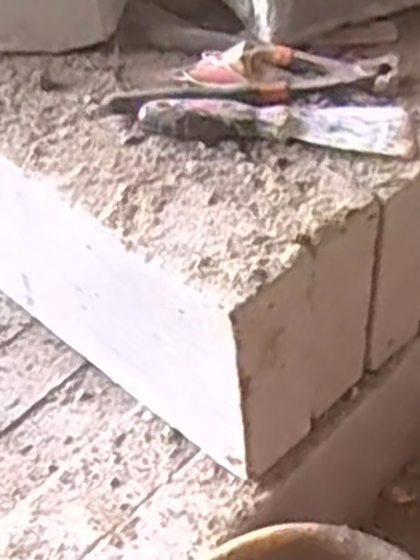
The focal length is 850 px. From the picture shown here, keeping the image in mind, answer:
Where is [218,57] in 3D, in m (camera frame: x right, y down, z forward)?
(0.007, -0.165, 0.675)

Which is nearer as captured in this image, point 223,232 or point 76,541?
point 223,232

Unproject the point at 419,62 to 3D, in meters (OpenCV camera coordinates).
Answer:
(0.165, -0.168, 0.700)

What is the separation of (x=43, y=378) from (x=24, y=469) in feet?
0.322

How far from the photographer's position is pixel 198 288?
542mm

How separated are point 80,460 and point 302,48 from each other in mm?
378

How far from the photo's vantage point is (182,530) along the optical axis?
24.94 inches

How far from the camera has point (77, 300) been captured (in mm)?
715

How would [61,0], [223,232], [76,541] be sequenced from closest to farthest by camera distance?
[223,232] < [76,541] < [61,0]

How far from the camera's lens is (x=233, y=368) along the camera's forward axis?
558 millimetres

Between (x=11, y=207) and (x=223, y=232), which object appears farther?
(x=11, y=207)

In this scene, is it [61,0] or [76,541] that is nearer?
[76,541]

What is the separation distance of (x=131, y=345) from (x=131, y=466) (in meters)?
0.098

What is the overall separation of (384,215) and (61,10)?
1.017ft

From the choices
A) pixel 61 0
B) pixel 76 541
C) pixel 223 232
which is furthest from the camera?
pixel 61 0

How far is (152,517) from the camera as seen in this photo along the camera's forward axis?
2.115ft

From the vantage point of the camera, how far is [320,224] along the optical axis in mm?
571

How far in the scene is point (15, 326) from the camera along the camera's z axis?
810mm

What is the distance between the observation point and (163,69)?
2.322ft

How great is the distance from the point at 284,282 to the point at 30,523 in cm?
28.4

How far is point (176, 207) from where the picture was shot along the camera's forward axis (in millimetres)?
591

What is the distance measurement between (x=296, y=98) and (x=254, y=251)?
159 millimetres

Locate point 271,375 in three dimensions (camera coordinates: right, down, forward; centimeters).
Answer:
(4.3, 6.7, 59.4)
